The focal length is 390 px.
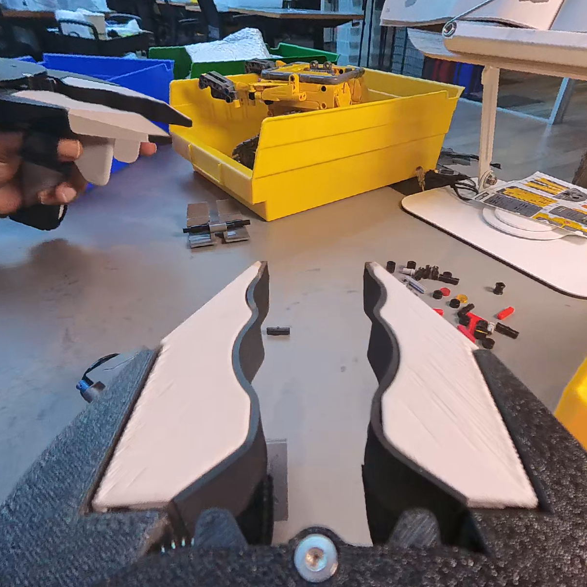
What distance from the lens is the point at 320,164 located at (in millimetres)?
403

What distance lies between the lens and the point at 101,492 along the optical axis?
6.5 centimetres

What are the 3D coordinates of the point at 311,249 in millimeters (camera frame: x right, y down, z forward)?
(19, -41, 366)

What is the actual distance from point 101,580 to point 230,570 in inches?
0.72

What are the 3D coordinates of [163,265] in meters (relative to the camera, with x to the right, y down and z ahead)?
(-0.110, -0.024, 0.347)

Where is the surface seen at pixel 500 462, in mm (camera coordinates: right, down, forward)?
(36, 29, 65)

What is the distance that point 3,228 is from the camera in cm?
40.5

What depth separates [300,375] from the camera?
242mm

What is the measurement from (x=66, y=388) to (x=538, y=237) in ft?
1.321

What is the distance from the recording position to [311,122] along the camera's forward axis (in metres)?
0.366

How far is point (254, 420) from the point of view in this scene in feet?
0.249

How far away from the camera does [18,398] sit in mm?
235

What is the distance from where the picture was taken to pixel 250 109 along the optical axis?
0.539 meters

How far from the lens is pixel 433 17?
1.163ft
